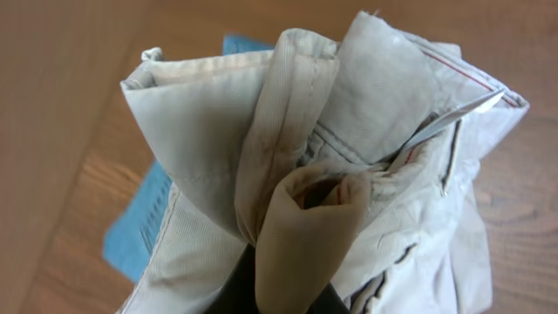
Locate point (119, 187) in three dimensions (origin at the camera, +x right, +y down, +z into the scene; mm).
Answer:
(-208, 38, 365)

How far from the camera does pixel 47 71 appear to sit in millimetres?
401

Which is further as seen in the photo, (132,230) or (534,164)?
(132,230)

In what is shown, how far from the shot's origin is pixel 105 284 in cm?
35.3

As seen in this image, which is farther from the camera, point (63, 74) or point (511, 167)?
point (63, 74)

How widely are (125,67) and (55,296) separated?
1.042 feet

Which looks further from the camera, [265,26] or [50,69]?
[50,69]

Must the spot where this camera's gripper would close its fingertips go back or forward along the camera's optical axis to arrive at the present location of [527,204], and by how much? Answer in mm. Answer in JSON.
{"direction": "forward", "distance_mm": 172}

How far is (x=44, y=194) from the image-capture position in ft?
1.265

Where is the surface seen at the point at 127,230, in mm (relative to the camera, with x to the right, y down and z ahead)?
(-191, 92, 353)

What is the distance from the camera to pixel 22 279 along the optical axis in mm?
380

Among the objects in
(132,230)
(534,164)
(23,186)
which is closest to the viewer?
(534,164)

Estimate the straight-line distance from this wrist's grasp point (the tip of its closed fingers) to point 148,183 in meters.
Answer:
0.306

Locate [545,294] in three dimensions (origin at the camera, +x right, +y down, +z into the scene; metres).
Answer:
(0.241, 0.124, 0.255)

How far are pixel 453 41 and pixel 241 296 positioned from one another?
35.0 centimetres

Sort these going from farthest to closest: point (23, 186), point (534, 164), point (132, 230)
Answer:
1. point (23, 186)
2. point (132, 230)
3. point (534, 164)

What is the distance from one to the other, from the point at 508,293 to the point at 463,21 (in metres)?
0.278

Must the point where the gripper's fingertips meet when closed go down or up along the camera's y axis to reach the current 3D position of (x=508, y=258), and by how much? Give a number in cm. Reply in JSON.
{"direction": "down", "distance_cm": 6.2}

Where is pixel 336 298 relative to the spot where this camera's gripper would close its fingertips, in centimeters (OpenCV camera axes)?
(1.3, -0.4, -3.6)

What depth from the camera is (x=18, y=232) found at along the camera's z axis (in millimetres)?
387

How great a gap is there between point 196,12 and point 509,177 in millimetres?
416

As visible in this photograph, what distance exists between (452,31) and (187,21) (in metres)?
0.326

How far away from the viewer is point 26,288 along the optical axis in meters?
0.377

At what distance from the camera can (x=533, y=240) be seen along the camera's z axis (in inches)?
10.35

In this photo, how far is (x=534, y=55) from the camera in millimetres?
285

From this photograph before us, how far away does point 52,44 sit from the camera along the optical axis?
0.406 m

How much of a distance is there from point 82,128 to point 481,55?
0.499 m
